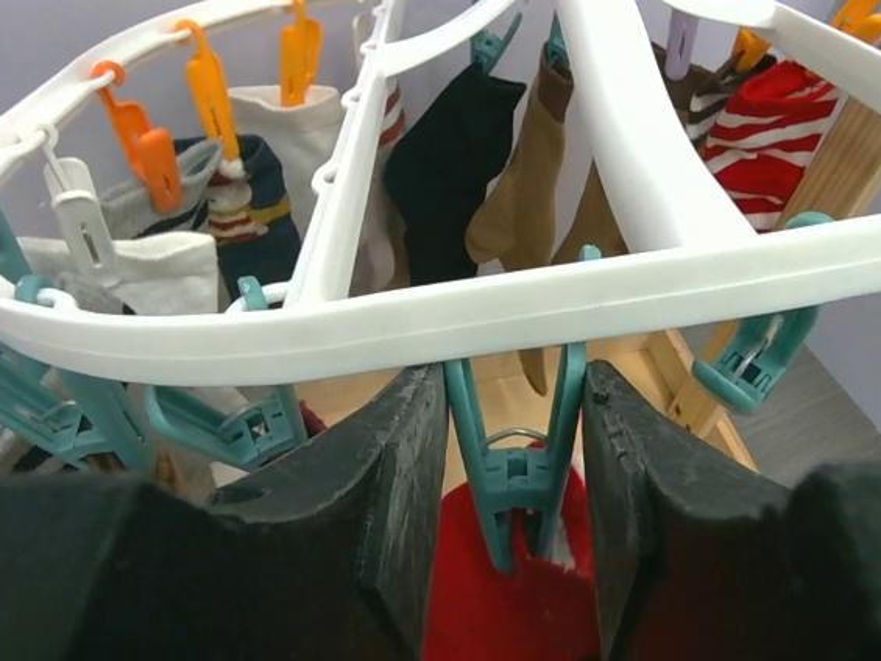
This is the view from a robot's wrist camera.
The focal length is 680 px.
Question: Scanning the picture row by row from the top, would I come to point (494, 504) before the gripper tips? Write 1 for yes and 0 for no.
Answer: 0.

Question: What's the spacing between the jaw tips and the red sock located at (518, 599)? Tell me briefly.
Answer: The red sock located at (518, 599) lies roughly 5.4 cm from the fingertips.

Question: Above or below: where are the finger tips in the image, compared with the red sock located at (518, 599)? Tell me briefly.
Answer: In the image, the finger tips are above the red sock located at (518, 599).

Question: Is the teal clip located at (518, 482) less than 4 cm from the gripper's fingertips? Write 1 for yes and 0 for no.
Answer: 1

